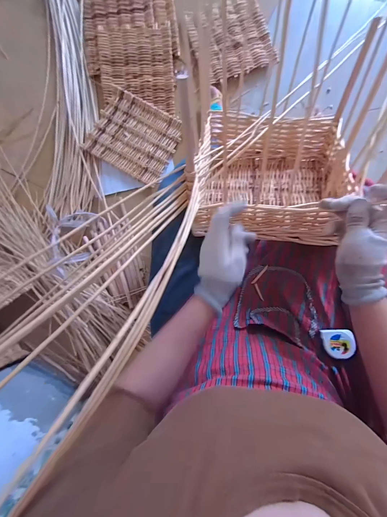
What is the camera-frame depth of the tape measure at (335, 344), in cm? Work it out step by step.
Opposite edges: (322, 344), (356, 344)
True span across the line of sight: about 6.3 cm
Span in pixels = 356 - 322 = 34 px
Focal length: about 230 px
Depth = focal length * true span / span in pixels = 230 * 6.3 / 34 = 42.6 cm
